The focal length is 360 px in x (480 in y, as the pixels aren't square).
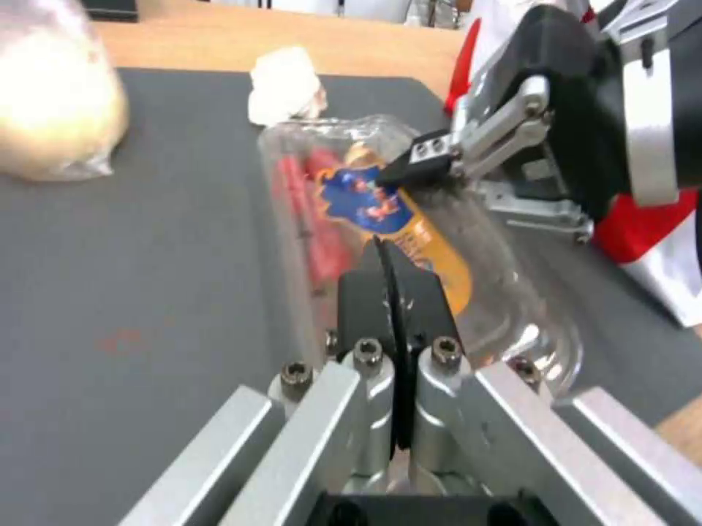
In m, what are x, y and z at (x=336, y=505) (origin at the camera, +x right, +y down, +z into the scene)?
(-0.002, 0.032, 0.064)

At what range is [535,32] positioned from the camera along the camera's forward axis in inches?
5.04

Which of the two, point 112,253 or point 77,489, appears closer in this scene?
point 77,489

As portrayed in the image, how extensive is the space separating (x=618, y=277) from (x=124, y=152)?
0.373 m

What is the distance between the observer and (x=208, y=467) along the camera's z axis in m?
0.067

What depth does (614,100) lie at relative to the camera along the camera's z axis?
0.419 ft

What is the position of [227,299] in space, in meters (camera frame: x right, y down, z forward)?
(-0.064, 0.013, 0.190)

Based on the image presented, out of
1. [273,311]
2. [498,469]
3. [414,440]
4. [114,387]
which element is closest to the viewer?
[498,469]

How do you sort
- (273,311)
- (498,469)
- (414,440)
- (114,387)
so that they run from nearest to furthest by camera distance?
(498,469)
(414,440)
(114,387)
(273,311)

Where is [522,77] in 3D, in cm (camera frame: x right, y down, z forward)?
(6.3, -5.2, 12.9)

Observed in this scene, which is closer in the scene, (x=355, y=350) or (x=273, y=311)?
(x=355, y=350)

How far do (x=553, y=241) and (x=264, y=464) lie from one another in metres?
0.281

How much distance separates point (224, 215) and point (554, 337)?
0.211 m

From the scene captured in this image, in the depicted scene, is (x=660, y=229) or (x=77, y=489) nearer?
(x=77, y=489)

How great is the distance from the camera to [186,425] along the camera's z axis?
145 millimetres

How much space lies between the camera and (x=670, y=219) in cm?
23.0

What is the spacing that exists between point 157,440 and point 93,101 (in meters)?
0.176

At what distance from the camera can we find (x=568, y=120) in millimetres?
135

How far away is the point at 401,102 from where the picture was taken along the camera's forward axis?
1.340ft

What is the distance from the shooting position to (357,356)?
9.4 centimetres

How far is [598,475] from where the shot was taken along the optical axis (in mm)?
61

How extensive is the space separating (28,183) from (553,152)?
0.959 feet

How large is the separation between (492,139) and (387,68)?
38.5 centimetres
